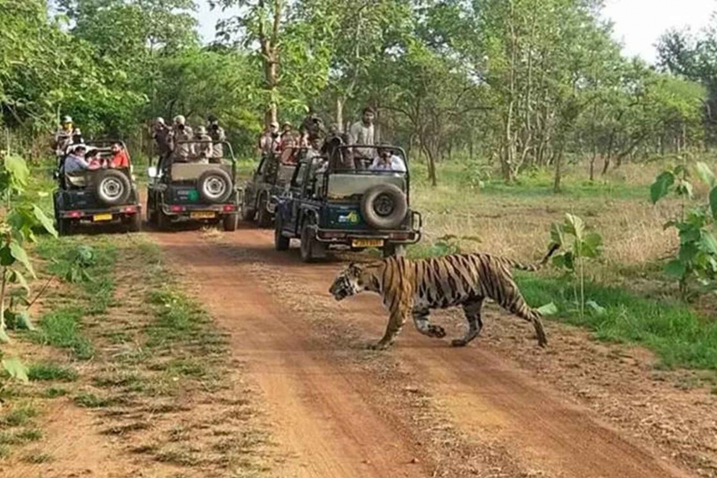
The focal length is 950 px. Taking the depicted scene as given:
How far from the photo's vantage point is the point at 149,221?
64.4 feet

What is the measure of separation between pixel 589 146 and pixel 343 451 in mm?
45386

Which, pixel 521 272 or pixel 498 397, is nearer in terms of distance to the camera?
pixel 498 397

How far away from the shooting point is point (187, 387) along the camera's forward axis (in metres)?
7.16

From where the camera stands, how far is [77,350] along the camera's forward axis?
831 centimetres

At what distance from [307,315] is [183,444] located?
4383 millimetres

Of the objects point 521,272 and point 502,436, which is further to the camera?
point 521,272

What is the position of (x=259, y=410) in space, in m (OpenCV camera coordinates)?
(-0.69, 1.20, 6.62)

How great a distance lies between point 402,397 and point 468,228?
10133 mm

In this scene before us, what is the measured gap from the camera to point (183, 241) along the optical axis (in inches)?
661

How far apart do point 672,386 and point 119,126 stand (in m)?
38.0

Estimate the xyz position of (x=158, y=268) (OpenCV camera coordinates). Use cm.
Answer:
(-280, 41, 1330)

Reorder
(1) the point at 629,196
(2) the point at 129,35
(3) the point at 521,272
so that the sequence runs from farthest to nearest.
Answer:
(2) the point at 129,35
(1) the point at 629,196
(3) the point at 521,272

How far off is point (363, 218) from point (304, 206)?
1.27 meters

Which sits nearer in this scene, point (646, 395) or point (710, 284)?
point (646, 395)

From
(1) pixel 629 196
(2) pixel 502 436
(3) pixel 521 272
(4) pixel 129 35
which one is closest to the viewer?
(2) pixel 502 436

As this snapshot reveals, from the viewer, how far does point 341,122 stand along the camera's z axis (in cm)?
3419

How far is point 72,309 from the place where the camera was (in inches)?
407

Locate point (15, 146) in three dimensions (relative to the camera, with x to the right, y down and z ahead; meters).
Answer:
(-9.87, -2.65, 27.30)

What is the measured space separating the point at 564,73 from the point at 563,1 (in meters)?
3.22

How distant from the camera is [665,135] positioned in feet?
151

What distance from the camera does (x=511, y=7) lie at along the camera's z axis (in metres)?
33.9

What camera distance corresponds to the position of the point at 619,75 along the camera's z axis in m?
37.4
